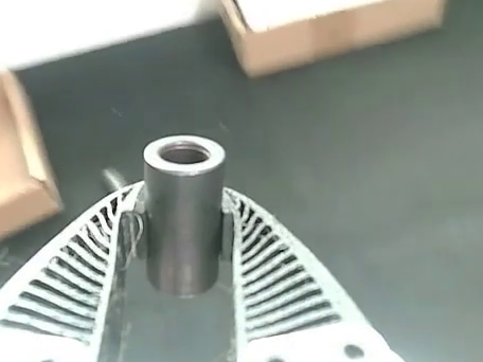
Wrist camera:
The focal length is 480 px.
[request] Can you estimate how wide the dark sleeve actually is (m)?
[reply] 0.019
[request] How much distance separates the camera from the dark sleeve (m)?
[reply] 0.116
[request] Need to know how long the dark sleeve is before moving on. (in m)
[reply] 0.042
